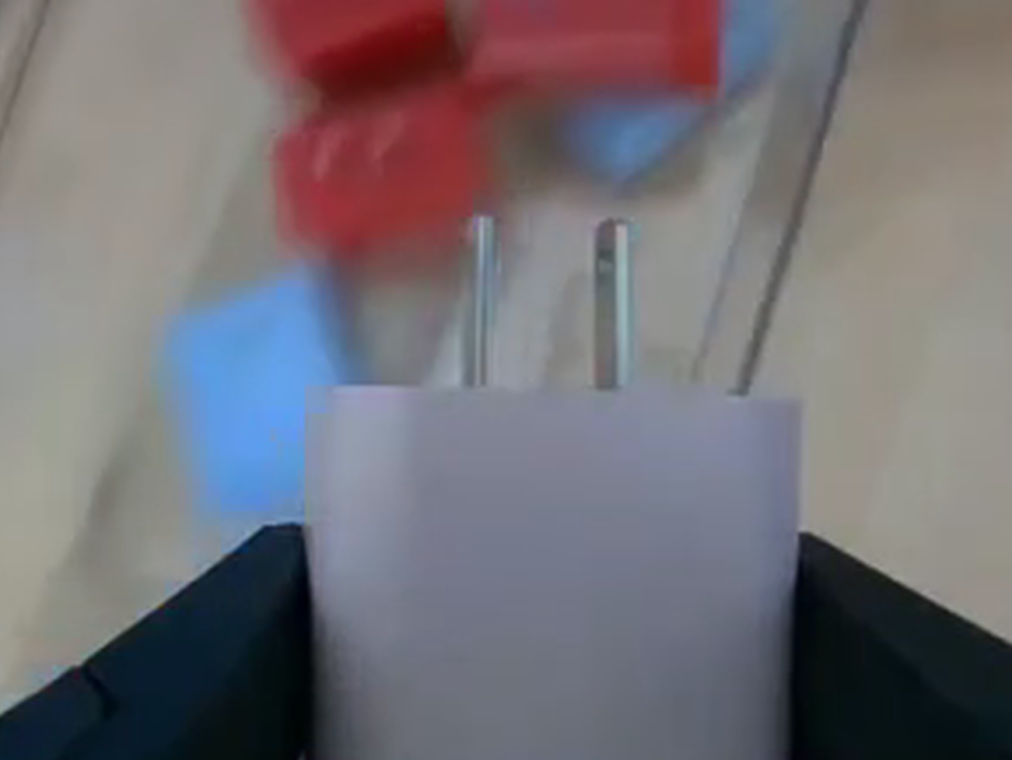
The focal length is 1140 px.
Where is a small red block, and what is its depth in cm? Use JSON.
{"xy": [383, 162], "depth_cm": 25.4}
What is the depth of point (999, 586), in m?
0.274
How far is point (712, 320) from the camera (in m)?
0.294
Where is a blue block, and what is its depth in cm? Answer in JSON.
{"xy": [257, 351], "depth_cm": 28.2}
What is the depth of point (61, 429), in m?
0.324
